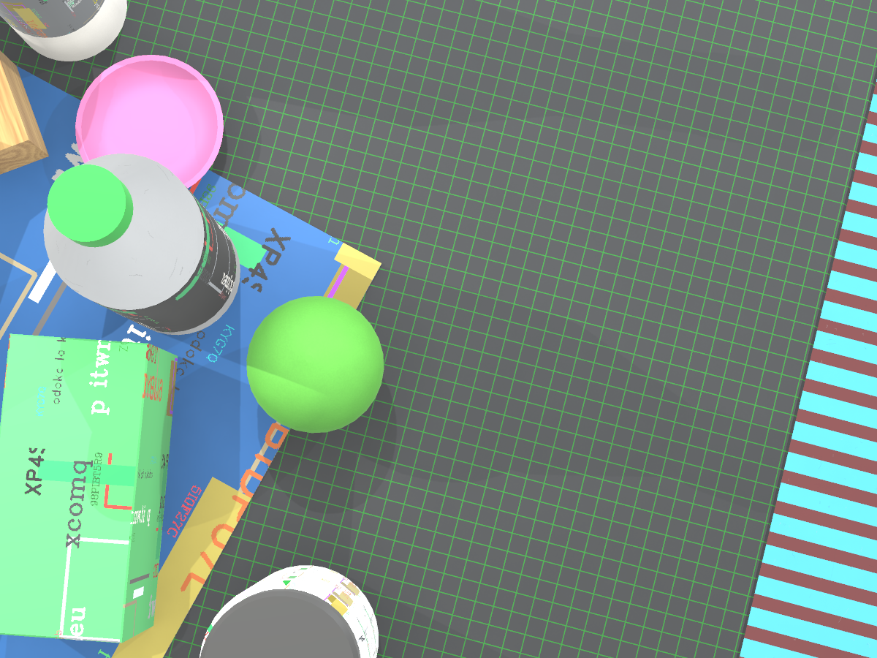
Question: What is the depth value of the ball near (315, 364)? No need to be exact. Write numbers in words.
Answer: twenty-five inches

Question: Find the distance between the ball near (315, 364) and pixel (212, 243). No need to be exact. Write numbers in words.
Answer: three inches

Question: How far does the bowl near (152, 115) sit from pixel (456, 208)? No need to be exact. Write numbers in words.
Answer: six inches

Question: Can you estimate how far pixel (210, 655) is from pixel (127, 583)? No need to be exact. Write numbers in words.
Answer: three inches

